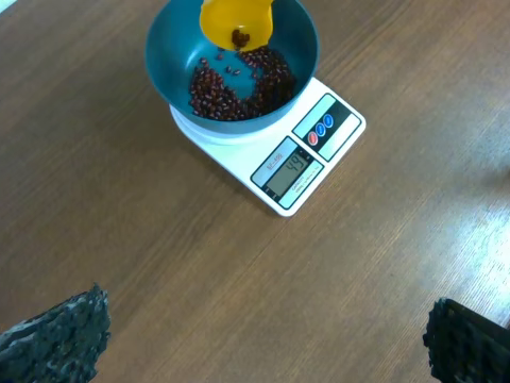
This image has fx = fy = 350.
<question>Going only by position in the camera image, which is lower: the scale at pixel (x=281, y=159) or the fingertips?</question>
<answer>The fingertips are lower in the camera image.</answer>
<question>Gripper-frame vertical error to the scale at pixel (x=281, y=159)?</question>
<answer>It's 6.6 cm down.</answer>
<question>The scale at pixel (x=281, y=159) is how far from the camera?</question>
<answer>39.1 cm from the camera.</answer>
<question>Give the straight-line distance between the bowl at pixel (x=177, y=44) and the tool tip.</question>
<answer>My estimate: 35.7 cm.</answer>
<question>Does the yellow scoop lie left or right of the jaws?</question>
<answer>I'm going with left.</answer>
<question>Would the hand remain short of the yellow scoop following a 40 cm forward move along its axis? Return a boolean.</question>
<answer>false</answer>
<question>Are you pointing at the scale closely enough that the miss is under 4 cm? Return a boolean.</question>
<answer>false</answer>
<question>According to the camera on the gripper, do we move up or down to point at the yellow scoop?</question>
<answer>In the picture, up.</answer>
